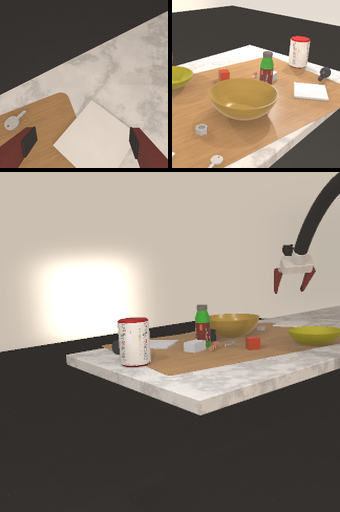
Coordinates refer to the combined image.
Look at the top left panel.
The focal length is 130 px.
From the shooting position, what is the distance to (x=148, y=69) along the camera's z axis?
0.286m

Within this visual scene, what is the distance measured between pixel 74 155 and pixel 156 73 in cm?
23.3

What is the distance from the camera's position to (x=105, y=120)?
0.776ft

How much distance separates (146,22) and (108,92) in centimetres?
23.9

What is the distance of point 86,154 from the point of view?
213 millimetres

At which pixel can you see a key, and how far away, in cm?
[13,121], 24.9 cm

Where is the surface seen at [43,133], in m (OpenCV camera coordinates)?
(-0.070, 0.087, 0.239)

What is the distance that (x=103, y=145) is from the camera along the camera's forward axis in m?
0.217

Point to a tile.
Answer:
(95, 144)

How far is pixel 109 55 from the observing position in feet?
1.021

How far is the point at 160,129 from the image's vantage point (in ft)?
0.740

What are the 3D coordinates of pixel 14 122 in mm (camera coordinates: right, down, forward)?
(-124, 70, 248)

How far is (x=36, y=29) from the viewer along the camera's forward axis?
143.1 centimetres

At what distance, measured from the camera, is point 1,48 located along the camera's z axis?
133.5 centimetres
